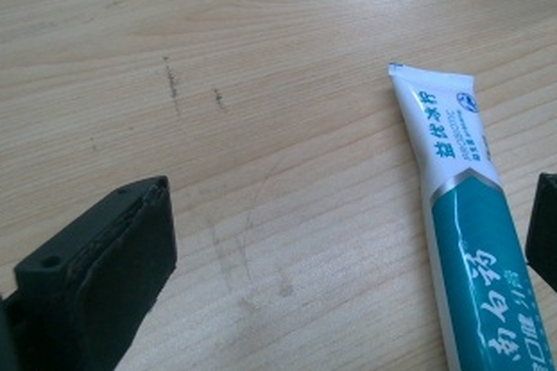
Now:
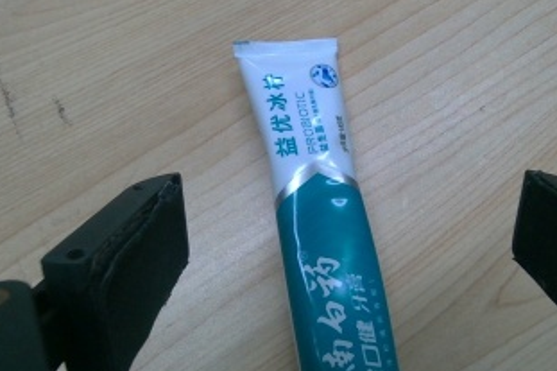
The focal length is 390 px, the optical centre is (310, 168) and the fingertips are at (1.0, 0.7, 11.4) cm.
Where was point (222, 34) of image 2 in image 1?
[368, 60]
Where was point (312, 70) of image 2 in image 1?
[458, 96]
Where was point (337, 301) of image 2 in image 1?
[498, 292]
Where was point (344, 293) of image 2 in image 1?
[504, 286]
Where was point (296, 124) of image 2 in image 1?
[450, 134]
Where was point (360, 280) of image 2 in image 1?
[517, 277]
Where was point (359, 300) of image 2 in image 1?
[518, 295]
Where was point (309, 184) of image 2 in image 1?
[466, 184]
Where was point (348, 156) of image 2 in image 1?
[494, 170]
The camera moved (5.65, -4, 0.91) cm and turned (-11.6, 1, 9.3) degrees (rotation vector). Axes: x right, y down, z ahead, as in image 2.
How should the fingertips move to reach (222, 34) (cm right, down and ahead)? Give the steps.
In image 1: (368, 60)
Lens distortion: small
With the camera's turn undone = (368, 60) rotated by (11.6, -1, -9.3) degrees = (339, -39)
Shift in x = 339 - 222 = 117 px
Pixels from centre = 339 - 310 = 29 px
Depth = (focal length · move right - pixels from centre · move ahead) / shift = (390 · 5.65 - 29 · 0.91) / 117 = (2203.5 - 26.39) / 117 = 2177.11 / 117 = 18.6 cm
Right of the camera = (x - centre x) · depth / focal length = (222 - 310) · 18.6 / 390 = -4.2 cm
Down from the camera = (y - centre y) · depth / focal length = (34 - 168) · 18.6 / 390 = -6.4 cm
From the fingertips = (right, down, depth) - fingertips = (-4.2, -6.4, 18.6) - (1.0, 0.7, 11.4) = (-5.2, -7.1, 7.2) cm
If I closed now, would that point be between the fingertips? no
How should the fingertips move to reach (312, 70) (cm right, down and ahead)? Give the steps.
In image 1: (458, 96)
Lens distortion: small
With the camera's turn undone = (458, 96) rotated by (11.6, -1, -9.3) degrees = (439, -14)
Shift in x = 439 - 312 = 127 px
Pixels from centre = 439 - 310 = 129 px
Depth = (focal length · move right - pixels from centre · move ahead) / shift = (390 · 5.65 - 129 · 0.91) / 127 = (2203.5 - 117.39) / 127 = 2086.11 / 127 = 16.4 cm
Right of the camera = (x - centre x) · depth / focal length = (312 - 310) · 16.4 / 390 = 0.1 cm
Down from the camera = (y - centre y) · depth / focal length = (70 - 168) · 16.4 / 390 = -4.1 cm
From the fingertips = (right, down, depth) - fingertips = (0.1, -4.1, 16.4) - (1.0, 0.7, 11.4) = (-0.9, -4.8, 5.0) cm
If I closed now, would that point be between the fingertips? no
